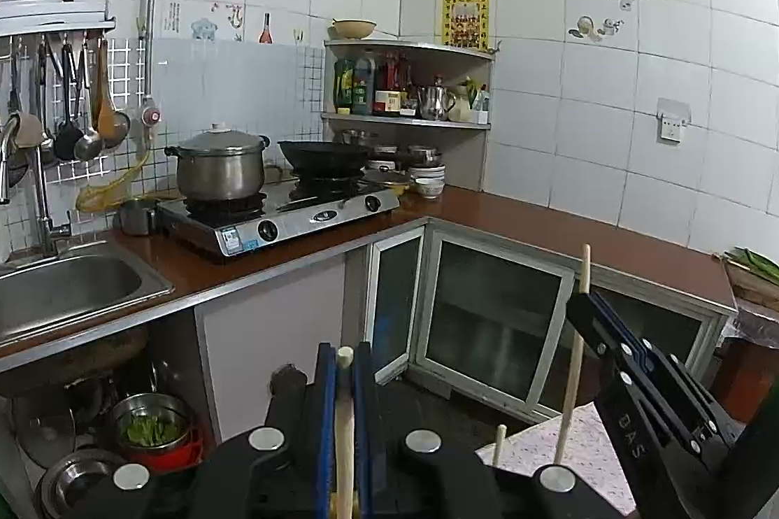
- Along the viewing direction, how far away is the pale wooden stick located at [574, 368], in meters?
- Roughly 0.218 m from the viewpoint.
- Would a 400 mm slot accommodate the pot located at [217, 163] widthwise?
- yes
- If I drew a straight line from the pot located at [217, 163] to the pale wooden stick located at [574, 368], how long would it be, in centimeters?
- Roughly 99.7 cm.
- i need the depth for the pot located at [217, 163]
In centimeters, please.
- Around 105.7 cm.
